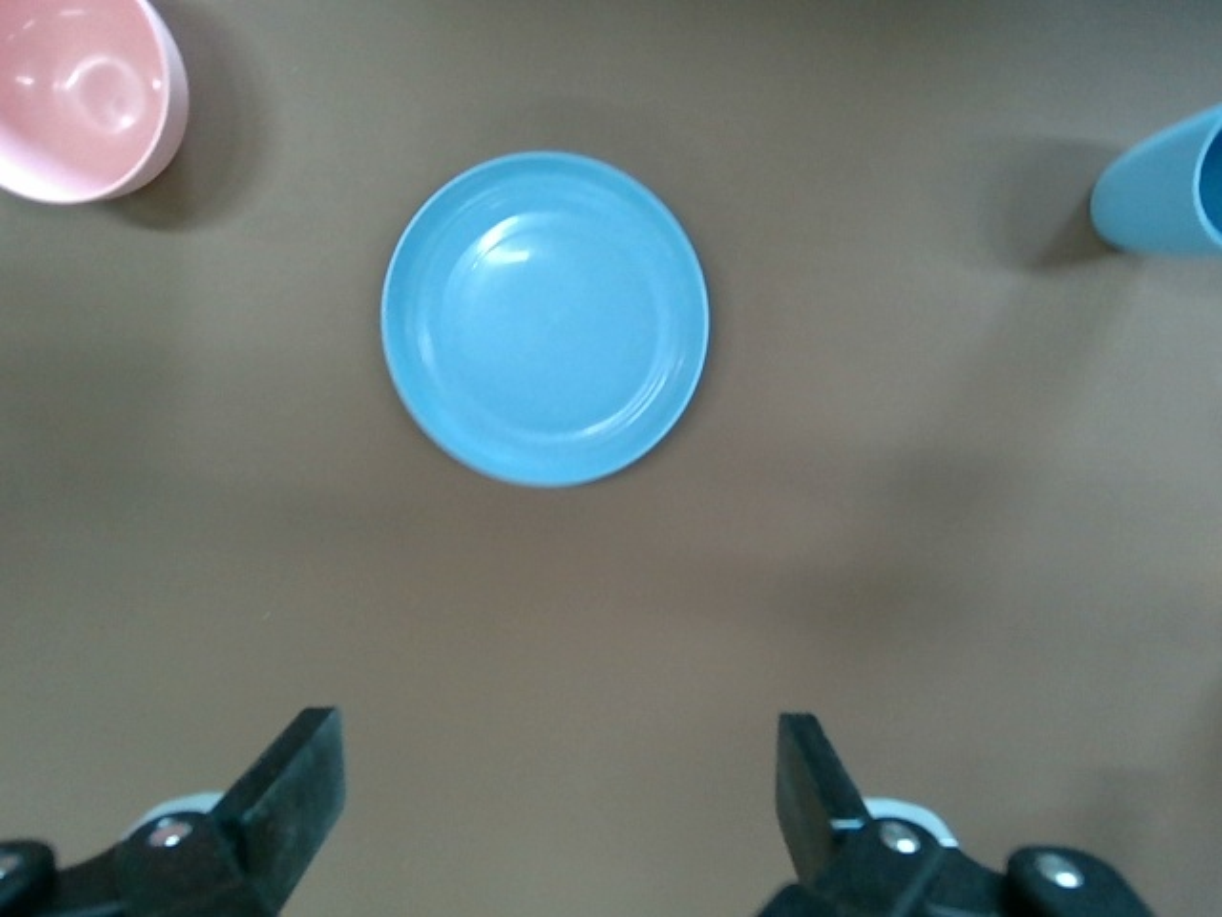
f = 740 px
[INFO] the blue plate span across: 204 mm
